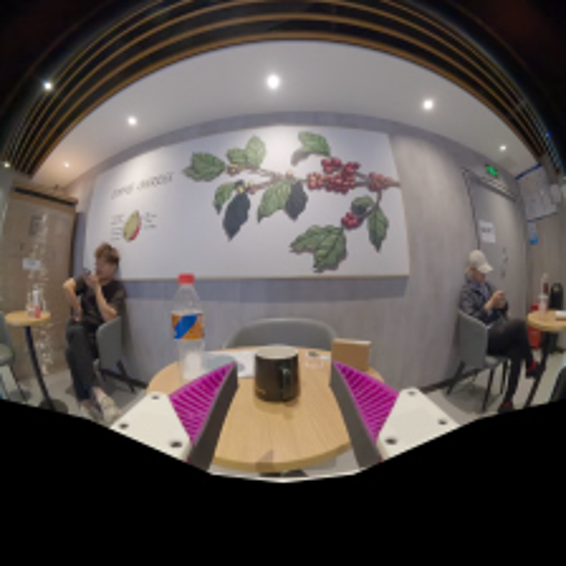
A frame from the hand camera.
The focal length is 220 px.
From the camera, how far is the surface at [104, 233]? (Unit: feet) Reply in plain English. The surface at [104, 233] has a depth from the camera of 5.1ft.
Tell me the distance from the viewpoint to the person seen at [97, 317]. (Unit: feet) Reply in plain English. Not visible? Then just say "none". The estimated depth of the person seen at [97, 317] from the camera is 4.1ft.
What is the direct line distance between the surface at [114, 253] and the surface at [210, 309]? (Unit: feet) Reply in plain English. The distance from the surface at [114, 253] to the surface at [210, 309] is 3.3ft.
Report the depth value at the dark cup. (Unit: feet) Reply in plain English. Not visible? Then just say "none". In this image, the depth of the dark cup is roughly 1.2ft.
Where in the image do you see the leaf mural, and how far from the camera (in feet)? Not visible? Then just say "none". [284, 190], 4.8ft
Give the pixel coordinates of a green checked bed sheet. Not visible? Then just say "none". none
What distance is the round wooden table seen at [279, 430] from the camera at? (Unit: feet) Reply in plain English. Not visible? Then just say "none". In this image, the depth of the round wooden table seen at [279, 430] is roughly 0.9ft.
